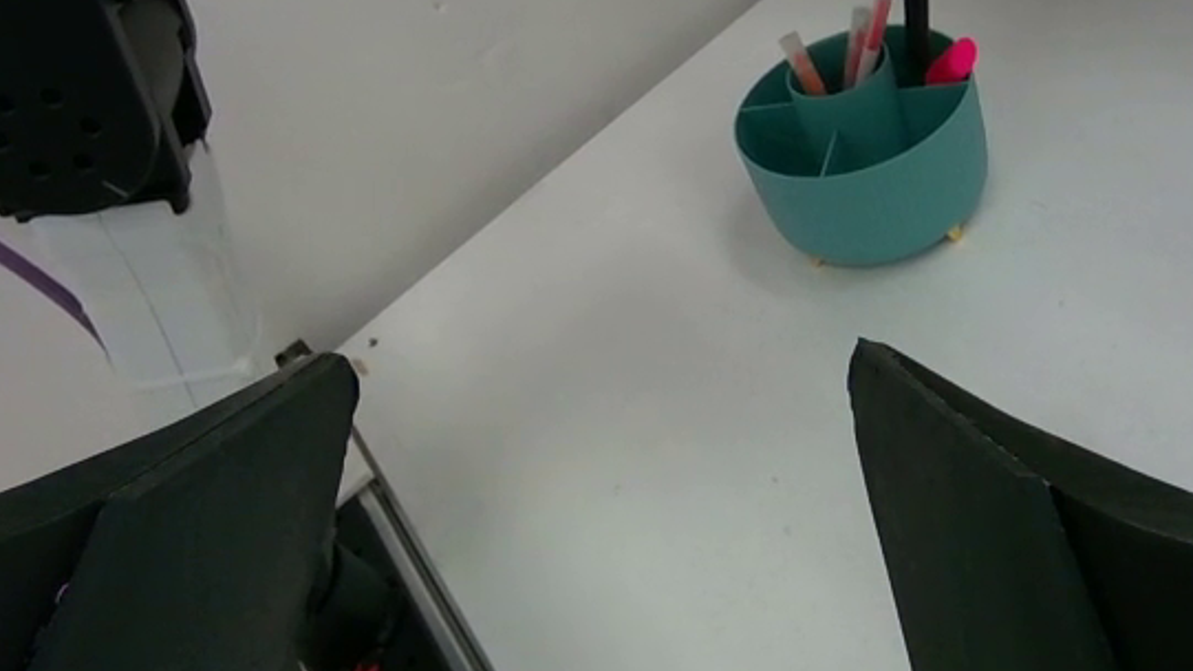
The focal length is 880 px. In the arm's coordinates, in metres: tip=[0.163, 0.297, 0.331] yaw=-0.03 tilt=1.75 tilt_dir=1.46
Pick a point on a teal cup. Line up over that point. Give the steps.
Teal cup: pixel (869, 171)
Going straight down, the gripper lands: below the picture
Error right in the picture ≈ 0.060 m
Error up in the picture ≈ 0.304 m
Picture right, in the arm's axes = (cos(yaw), sin(yaw)) = (cos(-0.03), sin(-0.03)) = (1.000, -0.030)
Picture up, in the arm's axes = (-sin(yaw), cos(yaw)) = (0.030, 1.000)
Move = error right * picture right + error up * picture up = 0.060 * (1.000, -0.030) + 0.304 * (0.030, 1.000) = (0.069, 0.302) m
Goal = tip + move = (0.163, 0.297) + (0.069, 0.302) = (0.232, 0.599) m
Length of the move = sqrt(0.069^2 + 0.302^2) = 0.310 m
Lined up to begin with (within 0.02 m)? 0.310 >= 0.02, so no
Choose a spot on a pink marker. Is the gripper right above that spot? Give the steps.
Pink marker: pixel (949, 58)
Going straight down, the gripper lands: below the picture
Error right in the picture ≈ 0.121 m
Error up in the picture ≈ 0.341 m
Picture right, in the arm's axes = (cos(yaw), sin(yaw)) = (cos(-0.03), sin(-0.03)) = (1.000, -0.030)
Picture up, in the arm's axes = (-sin(yaw), cos(yaw)) = (0.030, 1.000)
Move = error right * picture right + error up * picture up = 0.121 * (1.000, -0.030) + 0.341 * (0.030, 1.000) = (0.131, 0.337) m
Goal = tip + move = (0.163, 0.297) + (0.131, 0.337) = (0.294, 0.634) m
Length of the move = sqrt(0.131^2 + 0.337^2) = 0.362 m
Lined up (within 0.02 m)? 0.362 >= 0.02, so no
